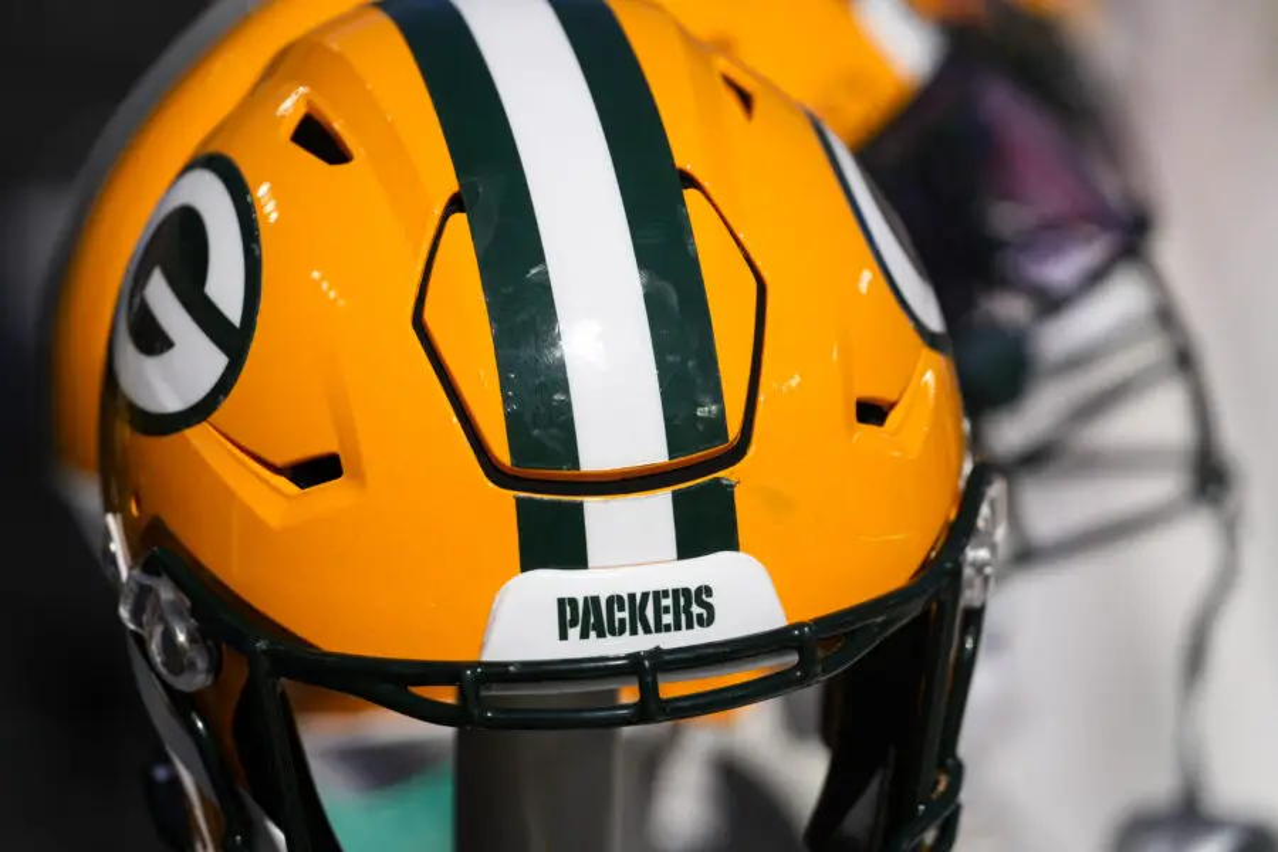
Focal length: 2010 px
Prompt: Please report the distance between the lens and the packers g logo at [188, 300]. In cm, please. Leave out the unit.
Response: 54.9

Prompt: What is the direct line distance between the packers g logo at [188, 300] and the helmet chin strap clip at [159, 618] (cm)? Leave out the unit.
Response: 8.7

